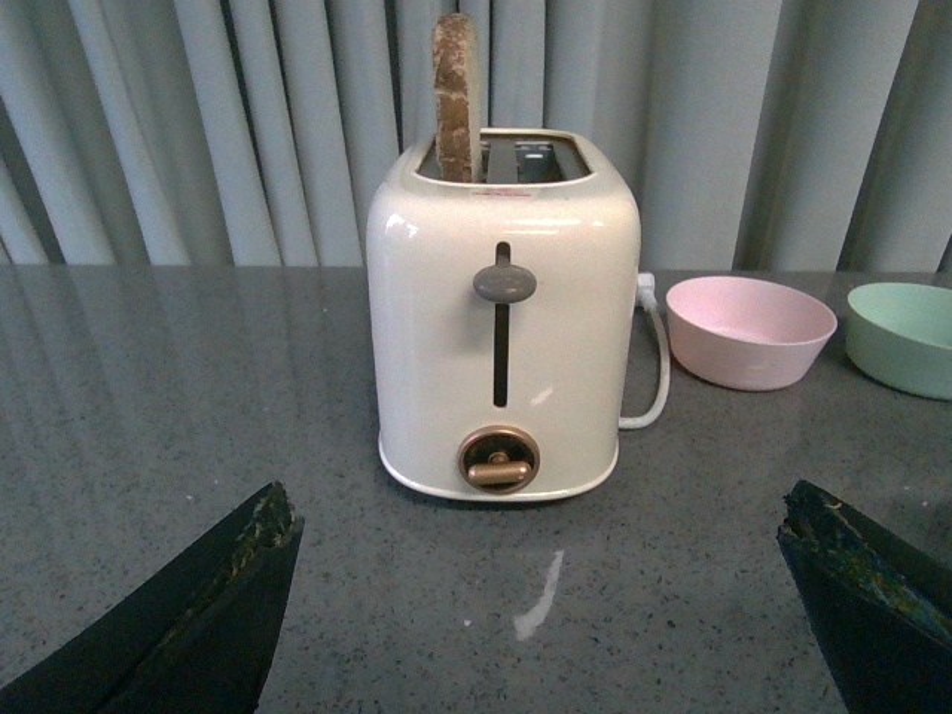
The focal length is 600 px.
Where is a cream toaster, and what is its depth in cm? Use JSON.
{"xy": [503, 278], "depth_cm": 22.5}
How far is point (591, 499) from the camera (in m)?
0.327
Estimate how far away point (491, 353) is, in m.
0.262
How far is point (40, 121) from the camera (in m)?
0.581
